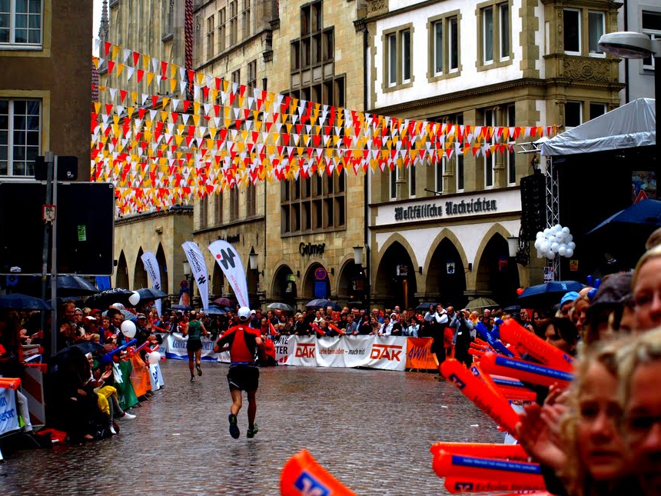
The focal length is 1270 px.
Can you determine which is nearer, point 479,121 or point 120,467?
point 120,467

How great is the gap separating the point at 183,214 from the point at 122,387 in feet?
161

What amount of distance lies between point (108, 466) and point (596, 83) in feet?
102

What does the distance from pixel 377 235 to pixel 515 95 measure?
29.8 ft

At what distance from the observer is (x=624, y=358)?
2.28m

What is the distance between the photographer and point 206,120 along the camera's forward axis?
57.9 metres

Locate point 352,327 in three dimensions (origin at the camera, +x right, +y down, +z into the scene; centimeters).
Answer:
(70, 255, 4063)

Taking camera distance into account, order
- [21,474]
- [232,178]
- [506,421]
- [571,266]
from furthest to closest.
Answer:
[232,178] → [571,266] → [21,474] → [506,421]

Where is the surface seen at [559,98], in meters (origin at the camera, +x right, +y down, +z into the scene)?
(7.44, -4.83, 41.24)

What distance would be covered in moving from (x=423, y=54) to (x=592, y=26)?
272 inches

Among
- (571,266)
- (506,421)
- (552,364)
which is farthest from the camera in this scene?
(571,266)

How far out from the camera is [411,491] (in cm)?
1129

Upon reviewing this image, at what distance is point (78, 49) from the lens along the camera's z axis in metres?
29.6

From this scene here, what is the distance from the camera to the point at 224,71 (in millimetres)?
63757

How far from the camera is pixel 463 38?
146 ft

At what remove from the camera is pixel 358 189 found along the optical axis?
4967 centimetres

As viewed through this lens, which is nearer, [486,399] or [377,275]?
[486,399]

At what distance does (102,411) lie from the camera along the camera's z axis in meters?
16.9

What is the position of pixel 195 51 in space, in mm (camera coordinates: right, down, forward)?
(-7108, -10327, 66919)

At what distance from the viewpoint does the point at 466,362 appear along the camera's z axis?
3182cm

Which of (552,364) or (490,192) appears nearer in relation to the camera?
(552,364)

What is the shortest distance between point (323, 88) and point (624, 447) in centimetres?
5079

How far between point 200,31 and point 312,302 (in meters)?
25.5
